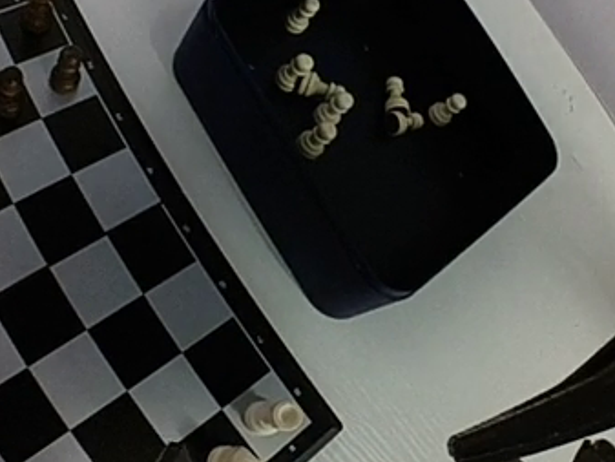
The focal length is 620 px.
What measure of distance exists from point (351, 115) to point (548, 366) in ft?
0.713

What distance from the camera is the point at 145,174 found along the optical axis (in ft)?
0.969

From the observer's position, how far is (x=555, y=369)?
40.4 centimetres

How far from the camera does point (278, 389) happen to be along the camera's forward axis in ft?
0.968

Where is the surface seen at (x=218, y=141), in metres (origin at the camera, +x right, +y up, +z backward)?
(-0.048, 0.047, -0.330)

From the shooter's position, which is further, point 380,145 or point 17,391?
point 380,145

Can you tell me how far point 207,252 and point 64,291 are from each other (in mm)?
72

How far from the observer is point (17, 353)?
0.244 m

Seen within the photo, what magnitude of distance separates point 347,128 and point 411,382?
6.22 inches

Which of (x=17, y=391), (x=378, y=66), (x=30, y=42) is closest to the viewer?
(x=17, y=391)

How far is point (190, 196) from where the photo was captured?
32.0 cm

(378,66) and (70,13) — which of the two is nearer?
(70,13)

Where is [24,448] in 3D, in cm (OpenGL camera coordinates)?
(-11.9, -9.2, -23.4)

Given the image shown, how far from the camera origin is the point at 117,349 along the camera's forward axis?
0.870ft

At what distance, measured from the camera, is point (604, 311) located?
17.61 inches

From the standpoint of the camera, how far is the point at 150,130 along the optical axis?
0.320 meters

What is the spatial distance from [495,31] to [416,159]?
173mm

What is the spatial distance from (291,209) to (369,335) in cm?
8.9

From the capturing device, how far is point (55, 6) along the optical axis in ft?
0.966

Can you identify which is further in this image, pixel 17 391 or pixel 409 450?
pixel 409 450

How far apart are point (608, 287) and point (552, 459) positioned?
15.6 cm

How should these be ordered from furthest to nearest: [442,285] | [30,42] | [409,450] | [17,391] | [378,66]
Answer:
[378,66], [442,285], [409,450], [30,42], [17,391]

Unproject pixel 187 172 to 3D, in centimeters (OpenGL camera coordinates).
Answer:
(-6.4, 3.0, -32.3)
